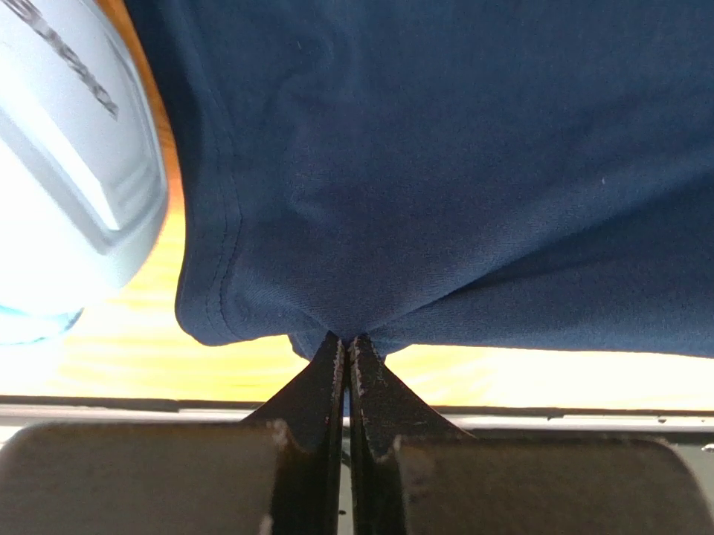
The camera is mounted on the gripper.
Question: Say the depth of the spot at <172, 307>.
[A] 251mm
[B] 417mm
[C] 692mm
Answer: [A]

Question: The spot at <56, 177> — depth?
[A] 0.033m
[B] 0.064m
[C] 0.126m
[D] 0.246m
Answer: [C]

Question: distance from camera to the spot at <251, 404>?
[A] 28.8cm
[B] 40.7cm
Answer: [A]

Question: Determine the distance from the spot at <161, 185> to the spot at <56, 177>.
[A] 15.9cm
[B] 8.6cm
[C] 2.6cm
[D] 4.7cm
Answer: [D]

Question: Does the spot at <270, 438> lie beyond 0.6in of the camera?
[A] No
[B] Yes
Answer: [B]

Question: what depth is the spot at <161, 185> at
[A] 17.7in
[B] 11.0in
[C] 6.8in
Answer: [C]

